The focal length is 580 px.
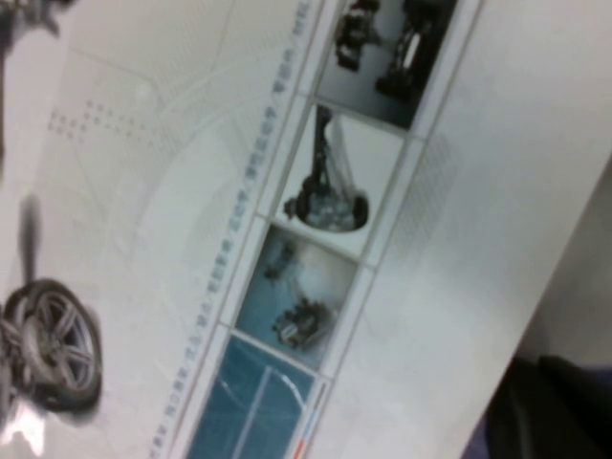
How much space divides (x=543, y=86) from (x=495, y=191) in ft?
0.094

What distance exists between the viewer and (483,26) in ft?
0.499

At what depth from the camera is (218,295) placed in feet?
0.614

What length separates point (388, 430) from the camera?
17.3 cm

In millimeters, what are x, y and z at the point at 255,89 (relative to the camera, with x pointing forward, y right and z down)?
(179, -15, -47)

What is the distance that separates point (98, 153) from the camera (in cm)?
19.8

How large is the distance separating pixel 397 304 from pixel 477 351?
1.00 inches

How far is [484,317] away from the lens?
0.527 feet

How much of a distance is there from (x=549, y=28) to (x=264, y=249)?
0.327ft

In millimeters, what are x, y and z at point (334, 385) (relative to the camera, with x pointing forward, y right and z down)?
(177, 9, 44)

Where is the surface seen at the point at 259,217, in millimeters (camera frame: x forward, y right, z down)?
(182, -14, -8)

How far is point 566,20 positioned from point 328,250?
0.087m

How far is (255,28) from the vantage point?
17.7 cm

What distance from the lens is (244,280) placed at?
18.5 centimetres

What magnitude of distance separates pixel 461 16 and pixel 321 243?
0.240ft

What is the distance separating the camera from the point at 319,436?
0.180 metres

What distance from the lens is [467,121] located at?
6.13 inches
